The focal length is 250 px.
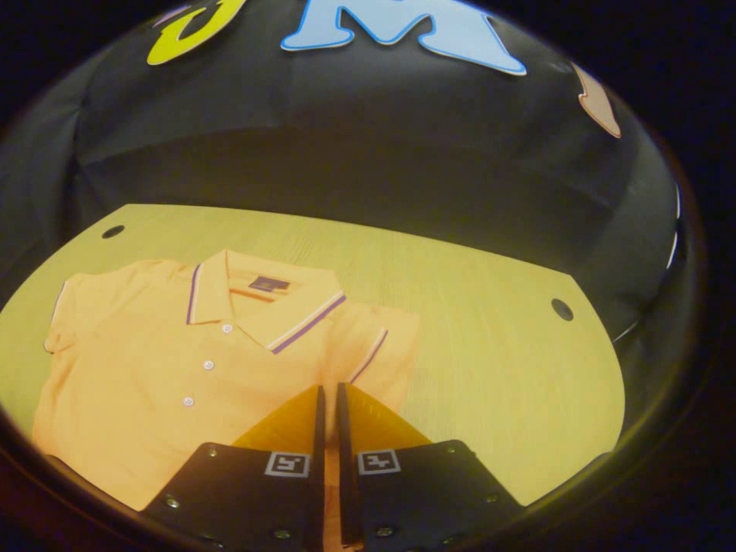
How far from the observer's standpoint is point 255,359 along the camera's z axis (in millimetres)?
171

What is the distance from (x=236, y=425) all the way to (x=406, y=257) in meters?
0.299

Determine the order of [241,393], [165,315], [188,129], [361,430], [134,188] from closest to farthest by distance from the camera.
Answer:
[361,430] → [241,393] → [165,315] → [188,129] → [134,188]

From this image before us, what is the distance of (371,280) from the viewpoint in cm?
28.7

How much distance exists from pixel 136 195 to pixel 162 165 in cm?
14.8

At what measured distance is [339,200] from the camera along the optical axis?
37.5 cm

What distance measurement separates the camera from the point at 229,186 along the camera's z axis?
354 millimetres

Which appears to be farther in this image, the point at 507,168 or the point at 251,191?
the point at 251,191

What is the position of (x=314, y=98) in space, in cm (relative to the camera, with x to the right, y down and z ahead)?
(-5.9, -28.3, 24.9)

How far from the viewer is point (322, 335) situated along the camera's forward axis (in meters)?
0.209

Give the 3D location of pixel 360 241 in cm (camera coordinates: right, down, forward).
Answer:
(-1.0, -5.8, 35.6)

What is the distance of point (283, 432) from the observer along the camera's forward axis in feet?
0.268

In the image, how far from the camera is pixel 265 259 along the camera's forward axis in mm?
278

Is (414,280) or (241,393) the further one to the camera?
(414,280)

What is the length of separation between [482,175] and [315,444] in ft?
1.316

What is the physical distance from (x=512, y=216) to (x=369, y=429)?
416 mm

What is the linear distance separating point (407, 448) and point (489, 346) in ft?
0.661

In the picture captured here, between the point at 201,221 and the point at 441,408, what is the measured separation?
44.9cm

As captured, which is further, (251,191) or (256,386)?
(251,191)

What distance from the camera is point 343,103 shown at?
0.256m

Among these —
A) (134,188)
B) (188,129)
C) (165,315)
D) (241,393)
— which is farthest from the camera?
(134,188)

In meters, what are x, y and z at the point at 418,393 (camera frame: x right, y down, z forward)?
(0.046, 0.108, 0.178)

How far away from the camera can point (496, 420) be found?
0.524 ft
